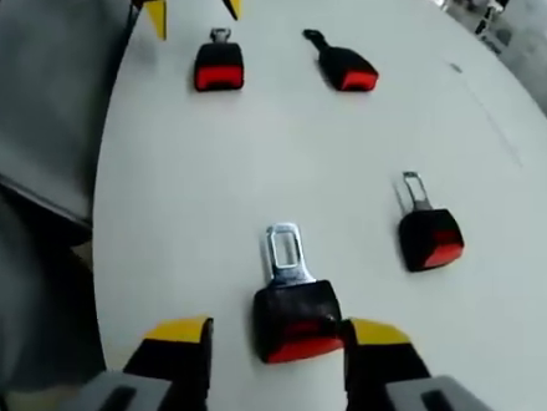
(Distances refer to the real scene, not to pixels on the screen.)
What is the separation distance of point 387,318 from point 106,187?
0.778 feet

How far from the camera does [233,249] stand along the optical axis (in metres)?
0.174

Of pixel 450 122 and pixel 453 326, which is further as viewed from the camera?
pixel 450 122

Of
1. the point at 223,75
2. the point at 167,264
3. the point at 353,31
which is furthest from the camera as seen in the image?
the point at 353,31

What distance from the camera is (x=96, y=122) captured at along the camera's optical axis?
0.228 meters

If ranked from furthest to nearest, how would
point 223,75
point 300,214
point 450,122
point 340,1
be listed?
1. point 340,1
2. point 450,122
3. point 223,75
4. point 300,214

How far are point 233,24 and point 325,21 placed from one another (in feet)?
0.542

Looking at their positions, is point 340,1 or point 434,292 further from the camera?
point 340,1

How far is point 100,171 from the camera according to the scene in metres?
0.186

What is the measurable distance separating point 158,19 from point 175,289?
0.256 m

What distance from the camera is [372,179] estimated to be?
219 millimetres

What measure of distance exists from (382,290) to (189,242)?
14.2 cm

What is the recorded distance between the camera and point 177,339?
8.1 centimetres

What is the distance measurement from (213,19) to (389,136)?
12.40 inches

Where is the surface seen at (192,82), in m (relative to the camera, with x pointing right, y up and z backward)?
(-0.085, 0.129, -0.247)

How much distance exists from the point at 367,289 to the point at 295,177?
10.2 centimetres

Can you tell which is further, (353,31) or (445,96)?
(353,31)

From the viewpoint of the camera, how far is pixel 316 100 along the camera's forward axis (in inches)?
10.10

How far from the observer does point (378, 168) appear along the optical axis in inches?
8.89

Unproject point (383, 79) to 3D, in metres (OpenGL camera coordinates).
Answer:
(0.149, 0.169, -0.303)

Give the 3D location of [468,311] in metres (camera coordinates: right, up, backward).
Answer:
(0.175, -0.095, -0.174)

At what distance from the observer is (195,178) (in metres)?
0.195

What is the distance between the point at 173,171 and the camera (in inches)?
7.69
